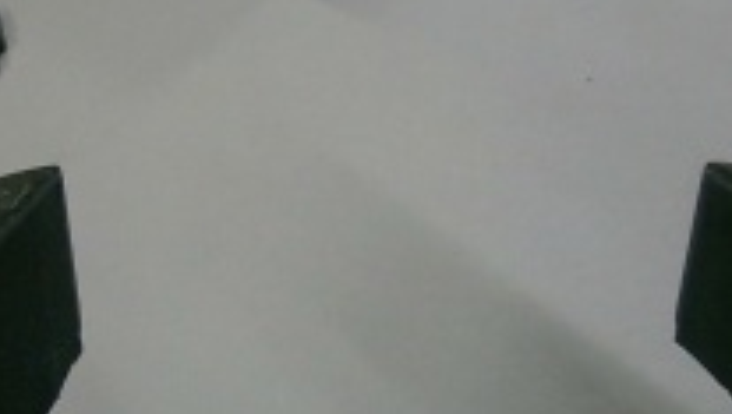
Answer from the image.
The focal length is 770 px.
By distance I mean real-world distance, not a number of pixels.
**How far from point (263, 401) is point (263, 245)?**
approximately 35 mm

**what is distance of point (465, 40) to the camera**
approximately 180 mm

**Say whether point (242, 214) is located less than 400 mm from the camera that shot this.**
yes

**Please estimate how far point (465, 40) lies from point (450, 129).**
approximately 25 mm

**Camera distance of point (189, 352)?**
approximately 157 mm

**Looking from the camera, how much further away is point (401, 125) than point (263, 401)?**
approximately 25 mm

